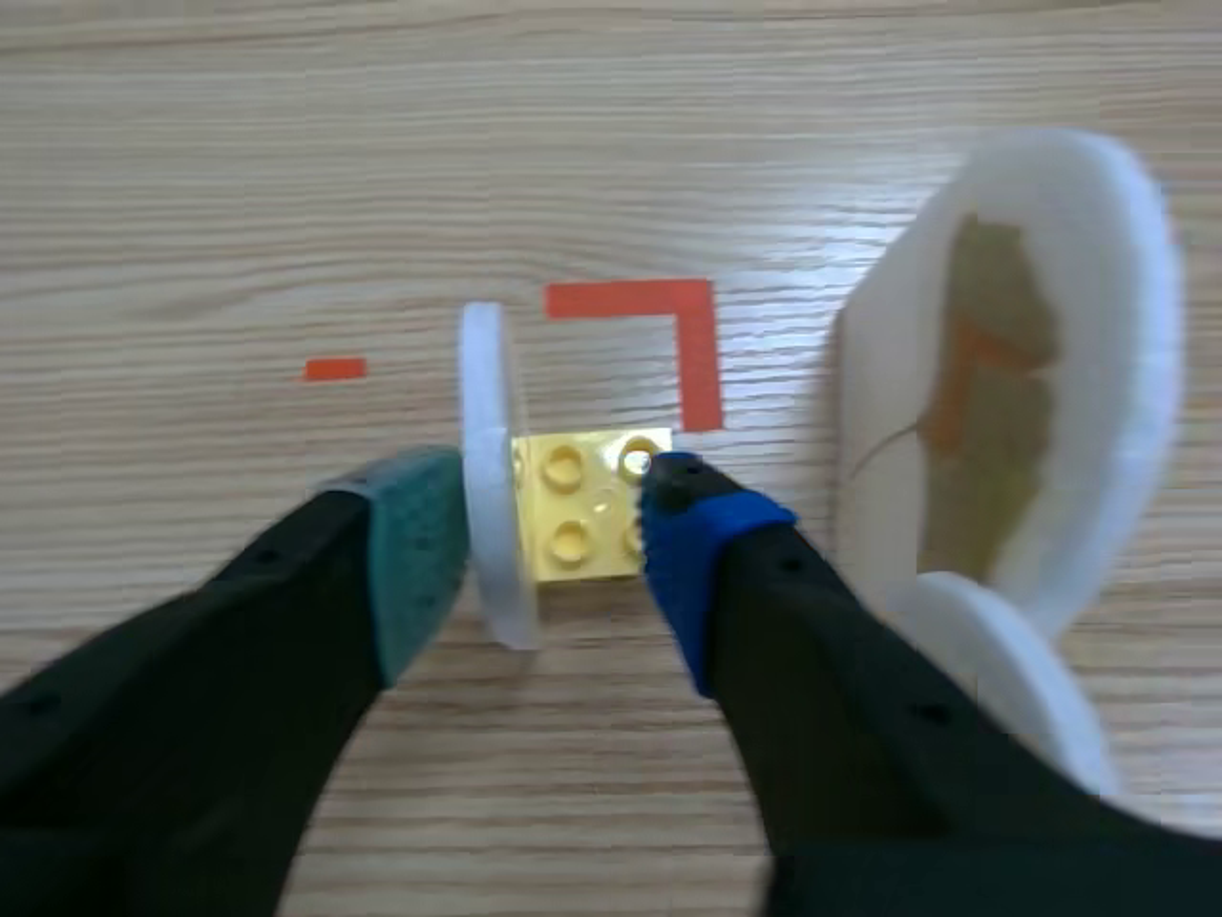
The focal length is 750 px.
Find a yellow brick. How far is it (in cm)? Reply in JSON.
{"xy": [583, 501], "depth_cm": 16.0}
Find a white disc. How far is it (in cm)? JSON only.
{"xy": [491, 480], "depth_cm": 12.0}
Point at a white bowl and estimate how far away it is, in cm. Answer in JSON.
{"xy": [1098, 230], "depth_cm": 10.1}
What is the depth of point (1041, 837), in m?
0.047
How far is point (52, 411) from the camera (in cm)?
19.4
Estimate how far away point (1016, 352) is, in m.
0.118
